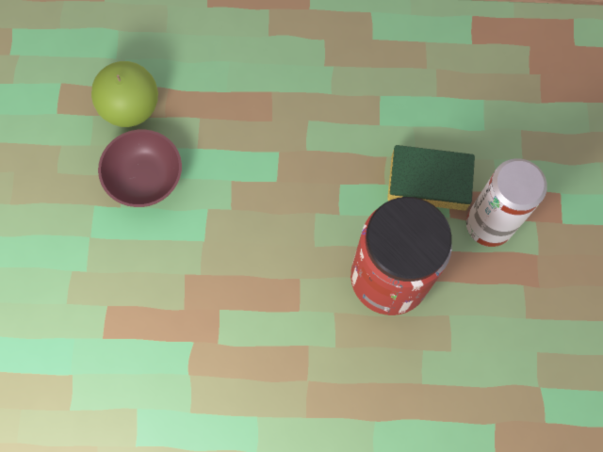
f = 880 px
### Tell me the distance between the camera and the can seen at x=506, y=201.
837 mm

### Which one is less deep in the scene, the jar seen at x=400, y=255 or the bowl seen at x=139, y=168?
the jar

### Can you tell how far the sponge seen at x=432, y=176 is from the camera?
955 mm

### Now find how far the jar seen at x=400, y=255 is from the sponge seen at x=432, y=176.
186 mm

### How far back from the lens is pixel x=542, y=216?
973 mm

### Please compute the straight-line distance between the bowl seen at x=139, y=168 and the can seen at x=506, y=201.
402 mm

